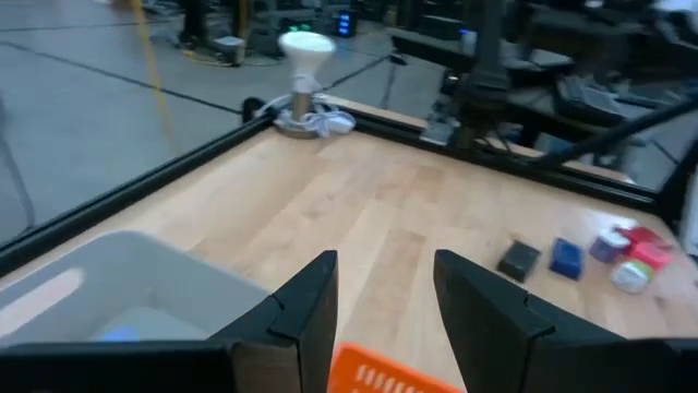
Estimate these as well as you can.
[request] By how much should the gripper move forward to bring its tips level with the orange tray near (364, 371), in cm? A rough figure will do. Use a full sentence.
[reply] Ignoring sideways offset, the orange tray near (364, 371) is ahead of the fingertips along the approach axis by 10 cm.
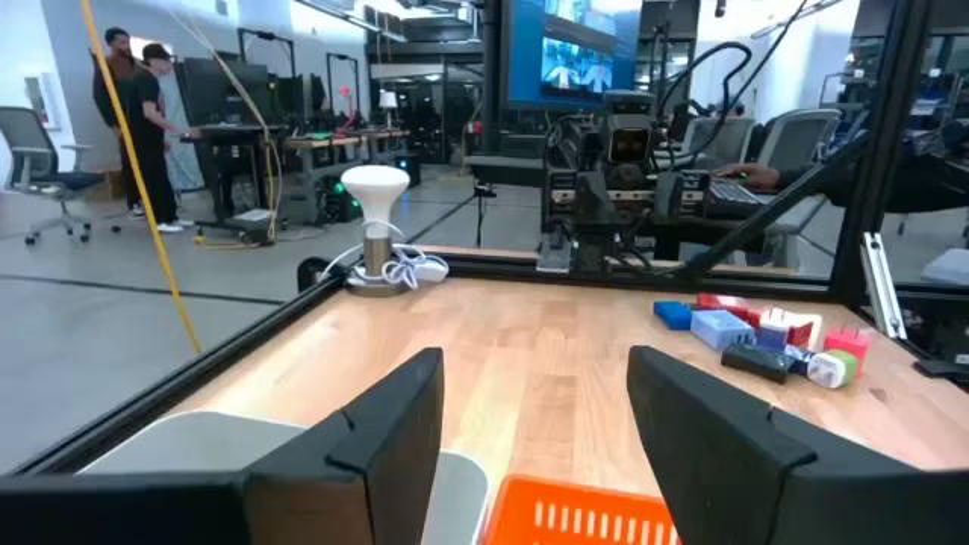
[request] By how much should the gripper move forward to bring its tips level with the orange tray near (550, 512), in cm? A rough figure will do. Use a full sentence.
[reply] Ignoring sideways offset, the orange tray near (550, 512) is ahead of the fingertips along the approach axis by 10 cm.
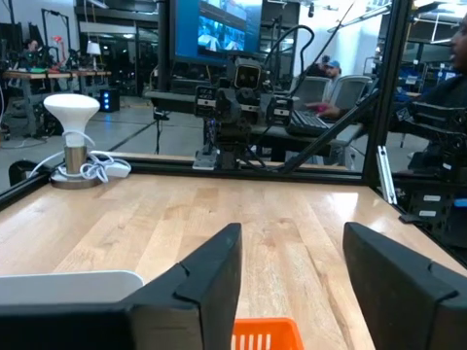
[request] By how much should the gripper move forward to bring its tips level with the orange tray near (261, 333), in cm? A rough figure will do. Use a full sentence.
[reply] Ignoring sideways offset, the orange tray near (261, 333) is ahead of the fingertips along the approach axis by 11 cm.
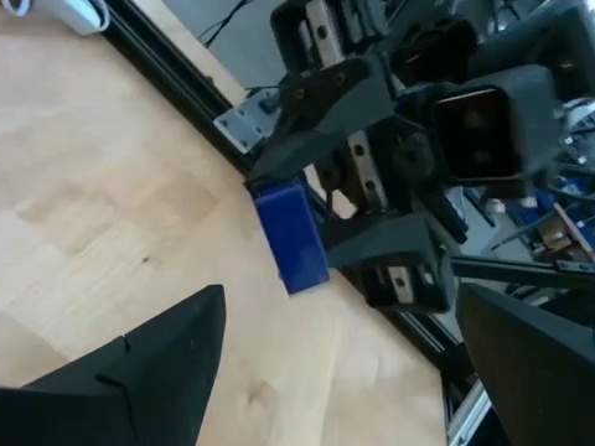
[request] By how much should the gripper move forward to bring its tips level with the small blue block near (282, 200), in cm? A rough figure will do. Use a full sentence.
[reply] Ignoring sideways offset, the small blue block near (282, 200) is ahead of the fingertips along the approach axis by 3 cm.
